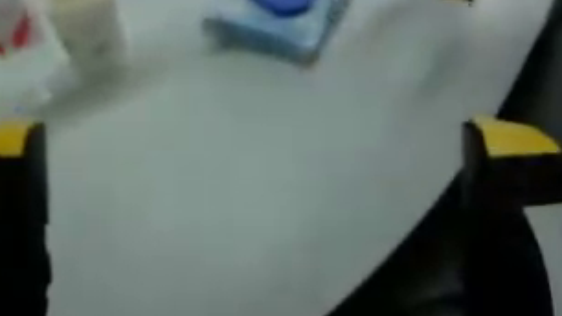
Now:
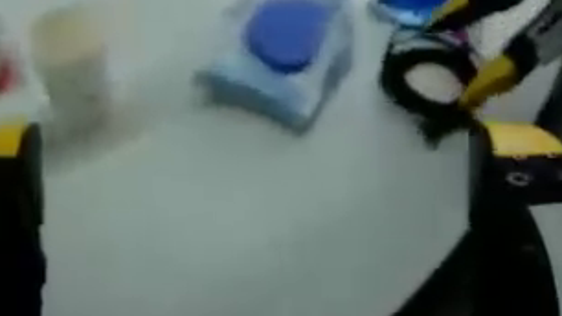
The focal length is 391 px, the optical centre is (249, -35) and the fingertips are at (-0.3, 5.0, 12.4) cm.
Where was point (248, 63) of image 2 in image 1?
[252, 11]
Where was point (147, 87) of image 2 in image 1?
[158, 41]
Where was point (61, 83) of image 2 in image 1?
[78, 35]
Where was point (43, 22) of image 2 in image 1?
out of view
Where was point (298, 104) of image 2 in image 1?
[302, 39]
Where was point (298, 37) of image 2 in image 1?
out of view
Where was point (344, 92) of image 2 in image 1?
[345, 26]
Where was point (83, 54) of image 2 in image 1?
[98, 3]
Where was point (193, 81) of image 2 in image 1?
[202, 28]
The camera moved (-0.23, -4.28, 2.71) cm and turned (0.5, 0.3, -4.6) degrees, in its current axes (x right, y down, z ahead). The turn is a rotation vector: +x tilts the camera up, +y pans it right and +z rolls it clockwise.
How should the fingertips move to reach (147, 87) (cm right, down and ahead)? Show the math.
Match in image 1: (158, 41)
Lens distortion: too large to triangulate
Estimated depth ~ 33.2 cm
Right of the camera ~ -9.2 cm
Down from the camera ~ 11.0 cm
From the fingertips = (right, down, depth) - fingertips = (-9.2, 11.0, 33.2) - (-0.3, 5.0, 12.4) = (-8.9, 6.0, 20.8) cm
Between the fingers? no
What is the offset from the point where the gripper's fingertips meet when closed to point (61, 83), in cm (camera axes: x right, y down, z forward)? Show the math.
Match in image 1: (78, 35)
Lens distortion: too large to triangulate
Estimated depth ~ 25.5 cm
Right of the camera ~ -13.9 cm
Down from the camera ~ 8.7 cm
From the fingertips = (right, down, depth) - fingertips = (-13.9, 8.7, 25.5) - (-0.3, 5.0, 12.4) = (-13.6, 3.7, 13.1) cm
Between the fingers? no
